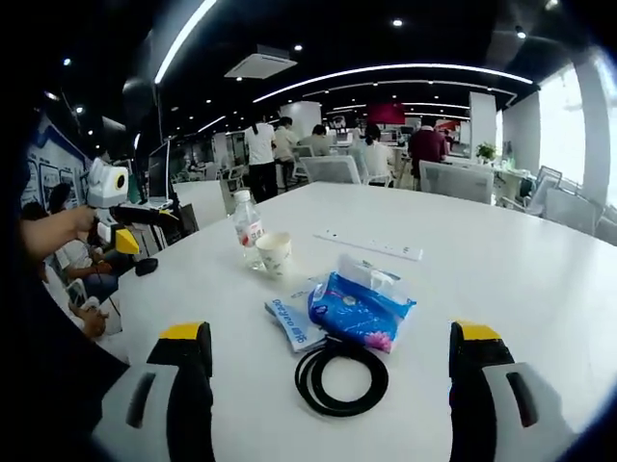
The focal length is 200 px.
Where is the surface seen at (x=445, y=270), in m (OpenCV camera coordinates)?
(0.263, 0.080, 0.387)

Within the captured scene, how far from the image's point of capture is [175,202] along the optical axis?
2.645ft

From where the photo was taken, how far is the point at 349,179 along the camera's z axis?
1140 millimetres

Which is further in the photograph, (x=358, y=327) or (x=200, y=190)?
(x=200, y=190)

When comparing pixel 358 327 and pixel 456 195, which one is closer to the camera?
pixel 358 327

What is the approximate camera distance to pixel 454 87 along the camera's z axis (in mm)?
3377

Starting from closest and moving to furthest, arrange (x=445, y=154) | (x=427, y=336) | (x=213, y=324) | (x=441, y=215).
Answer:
(x=427, y=336) < (x=213, y=324) < (x=441, y=215) < (x=445, y=154)

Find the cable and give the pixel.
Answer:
(341, 375)

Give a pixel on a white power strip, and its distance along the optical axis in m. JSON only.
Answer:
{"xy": [371, 245], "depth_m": 0.513}

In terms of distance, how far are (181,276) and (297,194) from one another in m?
0.714

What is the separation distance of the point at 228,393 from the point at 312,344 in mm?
145

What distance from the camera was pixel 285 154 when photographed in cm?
332.4

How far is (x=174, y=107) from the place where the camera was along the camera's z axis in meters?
3.331

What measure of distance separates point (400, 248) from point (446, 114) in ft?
19.636

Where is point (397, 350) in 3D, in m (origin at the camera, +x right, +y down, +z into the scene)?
(0.102, 0.165, 0.242)

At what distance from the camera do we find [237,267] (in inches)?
18.50

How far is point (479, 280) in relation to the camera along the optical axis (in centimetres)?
33.8

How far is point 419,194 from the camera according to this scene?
0.896 metres

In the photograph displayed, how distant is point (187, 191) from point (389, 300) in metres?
2.333
